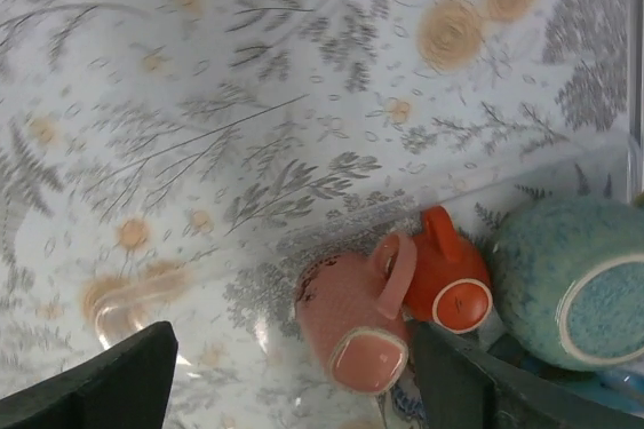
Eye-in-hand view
Compared with the fingertips, the orange mug at (447, 300) sits off to the side by 9.3 centimeters to the right.
The approach-axis offset between the TCP and the handle at (397, 248) is 12.2 centimeters.
The approach depth from the fingertips to the teal glazed mug at (589, 261) is about 9.4 centimeters.
